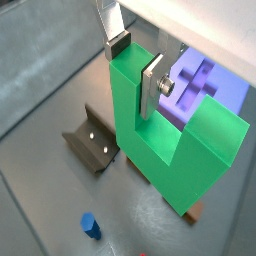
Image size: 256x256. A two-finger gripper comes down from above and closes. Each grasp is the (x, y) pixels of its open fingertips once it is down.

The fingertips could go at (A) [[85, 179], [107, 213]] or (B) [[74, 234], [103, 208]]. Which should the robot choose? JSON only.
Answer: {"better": "B", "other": "misses"}

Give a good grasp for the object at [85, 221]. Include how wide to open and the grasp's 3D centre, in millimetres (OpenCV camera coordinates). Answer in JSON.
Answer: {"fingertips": [[81, 241], [100, 212]], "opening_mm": 43, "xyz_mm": [-57, 125, 262]}

